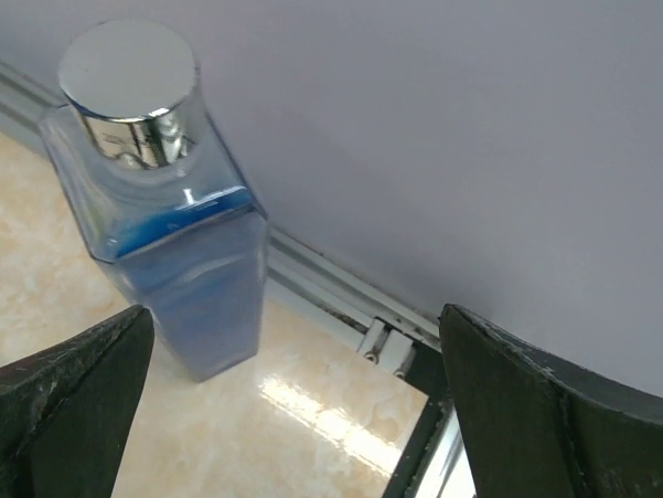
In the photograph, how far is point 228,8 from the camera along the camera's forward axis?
0.272m

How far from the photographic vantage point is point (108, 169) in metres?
0.138

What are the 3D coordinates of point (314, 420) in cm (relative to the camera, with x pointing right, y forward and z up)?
(-1.4, 38.6, -13.9)

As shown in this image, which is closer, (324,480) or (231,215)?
(231,215)

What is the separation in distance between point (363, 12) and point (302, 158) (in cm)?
14.3

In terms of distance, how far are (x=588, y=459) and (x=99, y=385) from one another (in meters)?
0.097

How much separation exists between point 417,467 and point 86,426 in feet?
1.134

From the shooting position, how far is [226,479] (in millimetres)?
359

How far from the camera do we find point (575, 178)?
24.8cm

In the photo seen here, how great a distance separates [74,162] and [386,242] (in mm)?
282

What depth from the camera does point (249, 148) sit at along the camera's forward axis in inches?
15.24

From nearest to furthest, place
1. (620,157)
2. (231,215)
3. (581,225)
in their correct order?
1. (231,215)
2. (620,157)
3. (581,225)

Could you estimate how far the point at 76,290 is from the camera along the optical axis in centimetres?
39.4

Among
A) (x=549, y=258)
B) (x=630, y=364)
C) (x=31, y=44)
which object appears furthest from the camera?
(x=31, y=44)

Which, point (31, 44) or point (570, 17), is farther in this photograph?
point (31, 44)

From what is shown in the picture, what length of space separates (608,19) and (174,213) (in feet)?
0.566

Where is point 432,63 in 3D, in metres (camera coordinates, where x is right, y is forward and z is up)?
(0.049, 0.234, 0.090)

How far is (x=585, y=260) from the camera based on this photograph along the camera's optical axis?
29.5cm

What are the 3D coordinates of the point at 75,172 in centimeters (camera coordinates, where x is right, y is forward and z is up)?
(-8.4, 15.1, 2.5)

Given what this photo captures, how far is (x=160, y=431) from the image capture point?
0.364 metres

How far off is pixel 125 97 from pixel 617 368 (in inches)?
15.77

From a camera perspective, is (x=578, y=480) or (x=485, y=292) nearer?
(x=578, y=480)

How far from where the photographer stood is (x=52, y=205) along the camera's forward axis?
0.419m
